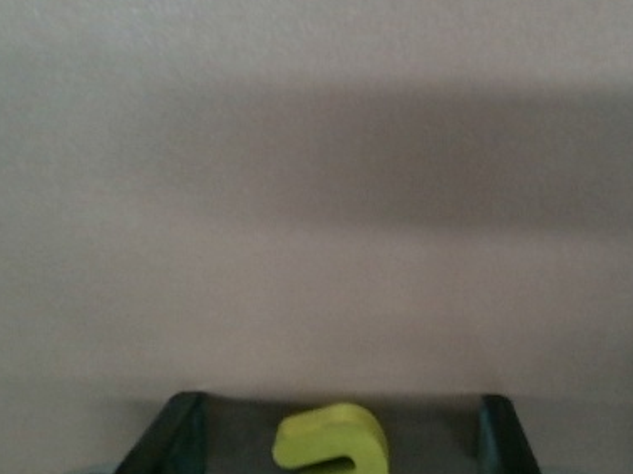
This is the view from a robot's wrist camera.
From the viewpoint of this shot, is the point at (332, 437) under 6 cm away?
no
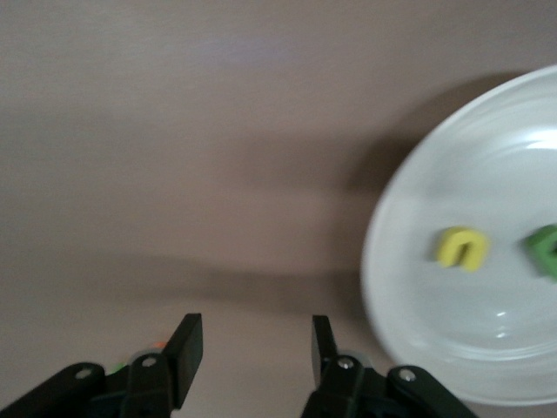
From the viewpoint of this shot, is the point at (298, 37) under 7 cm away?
no
